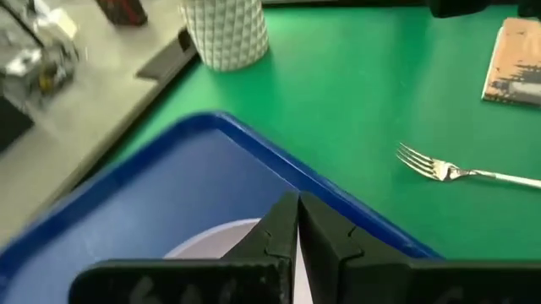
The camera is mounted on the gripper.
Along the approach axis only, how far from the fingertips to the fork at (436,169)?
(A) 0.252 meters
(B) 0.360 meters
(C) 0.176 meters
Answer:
C
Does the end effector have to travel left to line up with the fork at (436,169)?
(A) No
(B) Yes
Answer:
A
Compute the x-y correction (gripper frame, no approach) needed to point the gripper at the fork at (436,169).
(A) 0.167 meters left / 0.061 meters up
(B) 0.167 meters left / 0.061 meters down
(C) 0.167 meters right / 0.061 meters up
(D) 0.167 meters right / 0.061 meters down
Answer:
D
